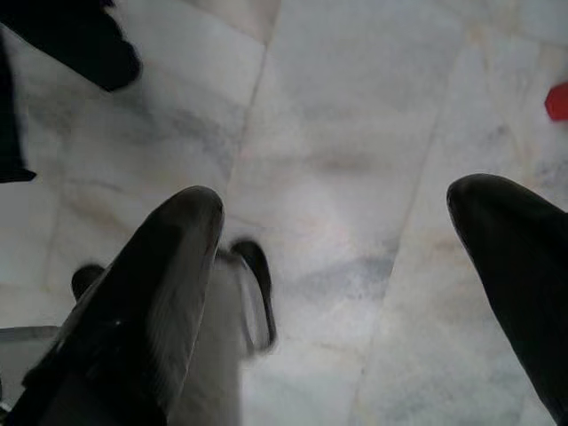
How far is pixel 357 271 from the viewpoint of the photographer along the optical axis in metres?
0.652

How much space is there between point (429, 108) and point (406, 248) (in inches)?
10.02

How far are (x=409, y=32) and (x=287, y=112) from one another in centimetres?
26.0

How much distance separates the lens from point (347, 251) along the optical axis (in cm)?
64.8

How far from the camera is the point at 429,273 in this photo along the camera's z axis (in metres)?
0.666

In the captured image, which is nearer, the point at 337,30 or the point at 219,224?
the point at 219,224

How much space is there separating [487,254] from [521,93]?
0.722 m

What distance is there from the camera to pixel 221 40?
0.613m

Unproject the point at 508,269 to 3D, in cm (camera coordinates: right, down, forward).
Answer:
(4.9, 1.3, 7.8)

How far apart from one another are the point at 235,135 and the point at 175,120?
106 millimetres

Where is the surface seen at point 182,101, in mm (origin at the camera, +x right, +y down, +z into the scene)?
(-176, -183, 616)

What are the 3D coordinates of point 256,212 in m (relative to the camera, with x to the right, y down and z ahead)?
(-0.049, 0.007, 0.635)

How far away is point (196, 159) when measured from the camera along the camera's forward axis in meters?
0.624

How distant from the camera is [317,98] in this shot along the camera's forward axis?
0.629 metres

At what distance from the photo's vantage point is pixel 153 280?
0.203 feet

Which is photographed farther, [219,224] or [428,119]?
[428,119]

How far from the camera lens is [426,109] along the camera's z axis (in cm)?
64.3

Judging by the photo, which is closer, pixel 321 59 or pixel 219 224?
pixel 219 224

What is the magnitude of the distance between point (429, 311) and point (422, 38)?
49.8 cm

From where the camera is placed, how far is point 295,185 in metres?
0.636

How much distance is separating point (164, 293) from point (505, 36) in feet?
2.585
